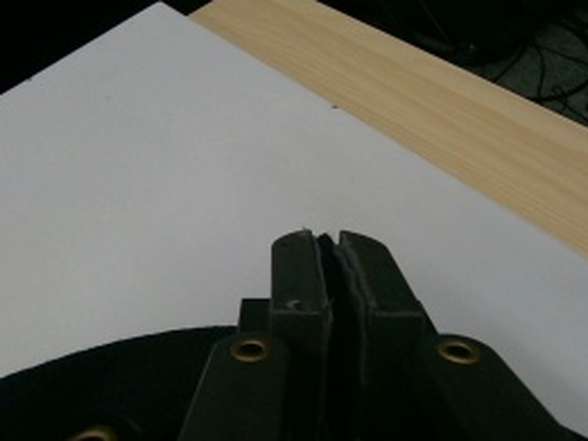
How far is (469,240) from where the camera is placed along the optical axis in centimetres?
23.6

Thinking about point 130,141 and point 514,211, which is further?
point 130,141

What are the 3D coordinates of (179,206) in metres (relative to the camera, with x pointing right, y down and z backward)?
(-0.064, -0.007, -0.272)

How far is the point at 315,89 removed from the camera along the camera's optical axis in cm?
34.9

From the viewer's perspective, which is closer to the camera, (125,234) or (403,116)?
(125,234)

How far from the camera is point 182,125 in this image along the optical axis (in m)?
0.312

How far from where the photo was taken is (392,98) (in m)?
0.334

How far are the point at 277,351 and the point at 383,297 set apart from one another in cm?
2.1

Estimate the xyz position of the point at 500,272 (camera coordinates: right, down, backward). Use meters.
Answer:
(0.093, 0.024, -0.224)

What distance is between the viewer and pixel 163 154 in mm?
298

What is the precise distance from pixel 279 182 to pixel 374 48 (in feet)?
0.515

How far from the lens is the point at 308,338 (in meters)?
0.078

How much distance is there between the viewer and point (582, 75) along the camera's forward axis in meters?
1.276

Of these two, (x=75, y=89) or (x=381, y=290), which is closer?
(x=381, y=290)

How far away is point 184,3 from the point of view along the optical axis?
488mm

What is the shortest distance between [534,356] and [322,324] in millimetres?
158

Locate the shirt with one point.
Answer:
(111, 394)
